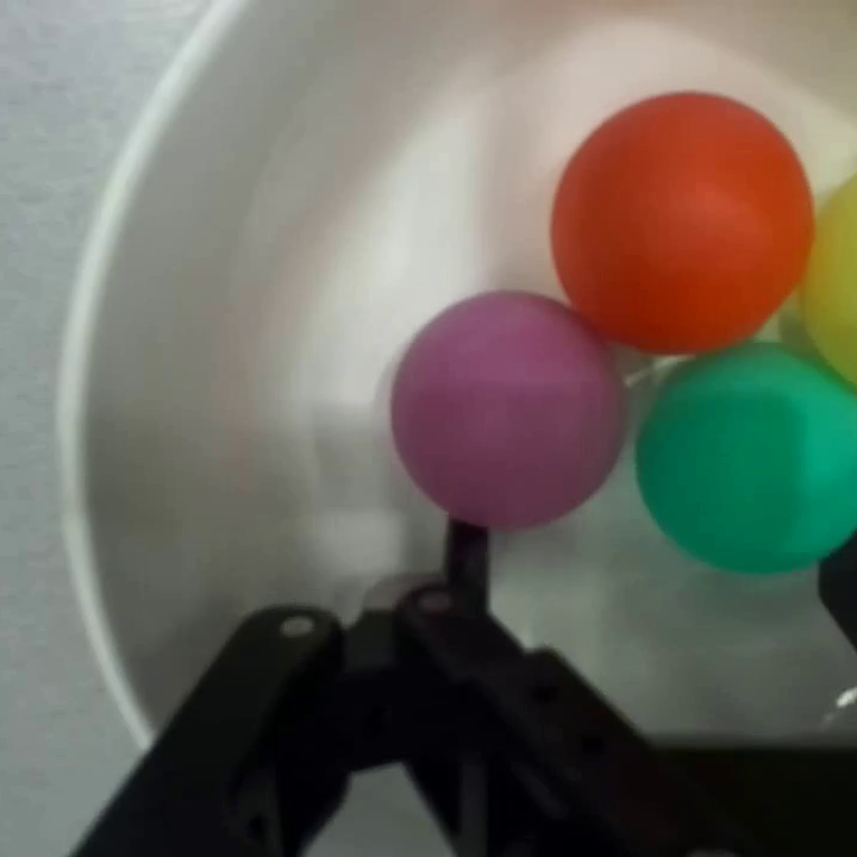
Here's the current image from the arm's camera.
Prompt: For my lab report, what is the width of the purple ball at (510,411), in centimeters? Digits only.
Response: 3.8

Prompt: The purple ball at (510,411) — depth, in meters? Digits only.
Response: 0.133

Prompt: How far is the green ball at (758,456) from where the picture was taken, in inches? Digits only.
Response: 5.2

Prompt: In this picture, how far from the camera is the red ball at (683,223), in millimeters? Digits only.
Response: 117

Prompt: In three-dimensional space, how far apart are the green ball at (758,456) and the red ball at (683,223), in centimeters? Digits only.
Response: 3.8

